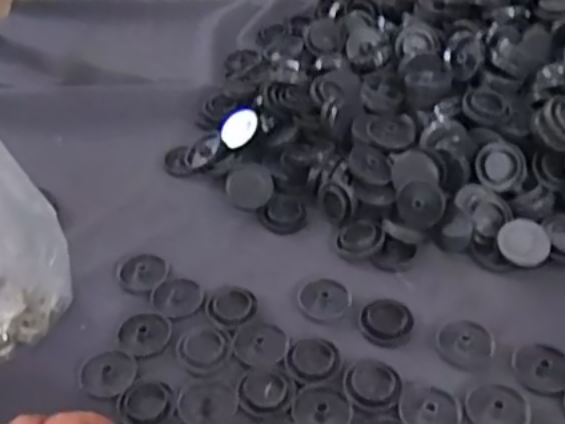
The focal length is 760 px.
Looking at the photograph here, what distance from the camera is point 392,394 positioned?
1.426ft

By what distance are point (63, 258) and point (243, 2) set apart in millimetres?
400

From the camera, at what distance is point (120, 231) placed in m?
0.548

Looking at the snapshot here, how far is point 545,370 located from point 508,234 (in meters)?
0.097

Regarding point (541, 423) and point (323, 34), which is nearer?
point (541, 423)

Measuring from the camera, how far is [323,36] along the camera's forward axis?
66.3 centimetres

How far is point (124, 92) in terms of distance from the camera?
0.666 m

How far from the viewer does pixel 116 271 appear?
51.4 centimetres

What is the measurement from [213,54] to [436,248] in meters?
0.308

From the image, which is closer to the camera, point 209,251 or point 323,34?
point 209,251

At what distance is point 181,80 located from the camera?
2.239 ft

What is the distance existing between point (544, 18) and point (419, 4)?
0.107 meters

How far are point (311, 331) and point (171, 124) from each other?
25.4 cm

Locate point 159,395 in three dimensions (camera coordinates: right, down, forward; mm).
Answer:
(-71, 106, 437)

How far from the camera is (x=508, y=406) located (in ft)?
1.401

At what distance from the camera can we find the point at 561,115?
54.0 cm

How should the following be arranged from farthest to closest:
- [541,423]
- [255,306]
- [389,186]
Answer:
[389,186]
[255,306]
[541,423]

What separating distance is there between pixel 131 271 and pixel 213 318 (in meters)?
0.074

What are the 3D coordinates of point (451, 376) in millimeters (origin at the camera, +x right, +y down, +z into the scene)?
(97, 95, 443)

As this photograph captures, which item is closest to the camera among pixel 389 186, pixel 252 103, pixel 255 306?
pixel 255 306

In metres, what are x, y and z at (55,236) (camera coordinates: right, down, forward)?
(-0.142, 0.015, 0.471)

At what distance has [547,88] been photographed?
0.569 metres

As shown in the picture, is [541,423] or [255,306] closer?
[541,423]
